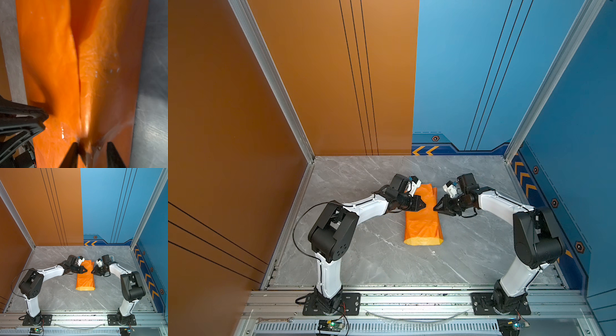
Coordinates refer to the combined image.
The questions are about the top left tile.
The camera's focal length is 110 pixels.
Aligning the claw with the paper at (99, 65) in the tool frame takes 5 mm to the right and 66 mm up.
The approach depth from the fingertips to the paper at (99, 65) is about 8 mm.
